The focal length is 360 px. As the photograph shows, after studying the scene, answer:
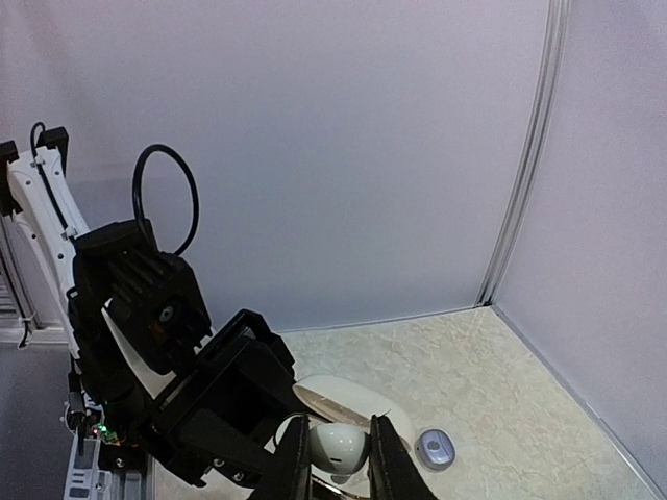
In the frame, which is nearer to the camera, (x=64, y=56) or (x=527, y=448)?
(x=64, y=56)

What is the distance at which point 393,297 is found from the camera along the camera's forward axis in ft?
2.48

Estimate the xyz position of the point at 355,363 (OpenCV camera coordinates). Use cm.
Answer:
(3.6, 19.7, 59.3)

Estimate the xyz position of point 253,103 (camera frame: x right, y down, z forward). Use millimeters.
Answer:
(-120, -214, 488)

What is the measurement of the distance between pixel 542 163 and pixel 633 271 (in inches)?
11.77

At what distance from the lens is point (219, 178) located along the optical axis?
527 millimetres

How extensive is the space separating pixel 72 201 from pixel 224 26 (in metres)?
0.32

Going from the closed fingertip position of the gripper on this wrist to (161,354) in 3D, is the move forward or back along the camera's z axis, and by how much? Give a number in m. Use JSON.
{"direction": "forward", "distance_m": 0.037}

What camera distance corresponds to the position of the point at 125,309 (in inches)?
4.21

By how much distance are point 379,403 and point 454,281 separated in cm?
72.0

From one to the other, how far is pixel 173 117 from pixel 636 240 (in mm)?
760

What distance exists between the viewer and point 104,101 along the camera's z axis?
1.358 feet

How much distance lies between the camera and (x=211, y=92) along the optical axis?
461mm

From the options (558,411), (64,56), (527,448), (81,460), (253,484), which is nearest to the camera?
(253,484)

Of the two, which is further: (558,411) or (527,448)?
(558,411)

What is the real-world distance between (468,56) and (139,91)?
0.55 m

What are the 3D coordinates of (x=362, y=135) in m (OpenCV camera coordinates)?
(0.044, -0.184, 0.562)

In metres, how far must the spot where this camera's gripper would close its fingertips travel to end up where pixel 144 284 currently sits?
0.08

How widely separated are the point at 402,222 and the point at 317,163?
0.21 metres

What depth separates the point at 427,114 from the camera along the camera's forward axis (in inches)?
22.63

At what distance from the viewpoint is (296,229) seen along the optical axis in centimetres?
61.0

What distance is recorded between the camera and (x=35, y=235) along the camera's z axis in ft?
1.00

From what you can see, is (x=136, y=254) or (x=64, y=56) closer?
(x=136, y=254)

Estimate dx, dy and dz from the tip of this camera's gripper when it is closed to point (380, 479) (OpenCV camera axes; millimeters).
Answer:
(9, -2, -27)

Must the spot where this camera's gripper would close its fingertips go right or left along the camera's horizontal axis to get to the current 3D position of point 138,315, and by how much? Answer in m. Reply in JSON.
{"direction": "left", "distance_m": 0.070}

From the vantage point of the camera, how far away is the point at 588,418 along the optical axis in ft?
1.58

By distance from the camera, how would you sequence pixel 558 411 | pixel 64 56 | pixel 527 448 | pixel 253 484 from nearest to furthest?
pixel 253 484
pixel 64 56
pixel 527 448
pixel 558 411
